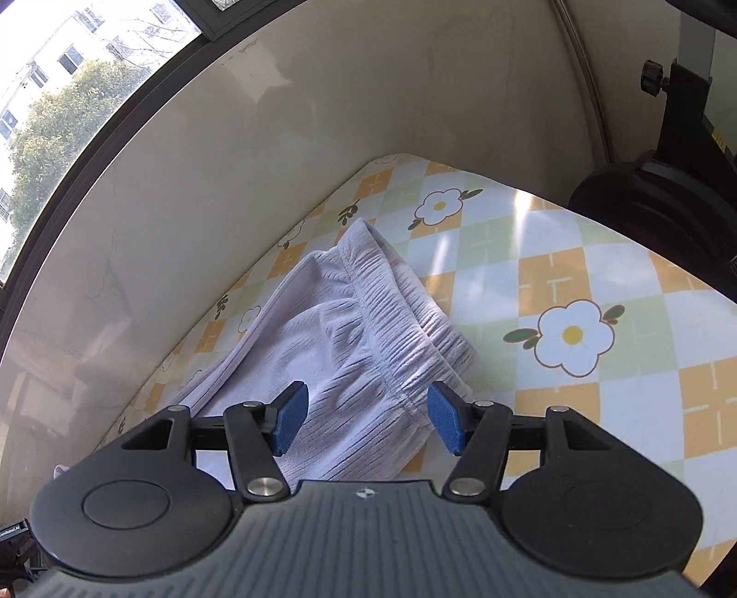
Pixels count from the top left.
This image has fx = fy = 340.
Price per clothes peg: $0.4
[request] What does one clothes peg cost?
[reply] One clothes peg costs $0.4.
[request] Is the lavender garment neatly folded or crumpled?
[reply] Loosely crumpled
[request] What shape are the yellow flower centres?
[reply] Round
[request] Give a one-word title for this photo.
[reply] Laundry
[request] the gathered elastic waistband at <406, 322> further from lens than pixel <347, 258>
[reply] Nope.
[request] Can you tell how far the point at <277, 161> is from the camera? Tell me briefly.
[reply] Approximately 44.2 centimeters.
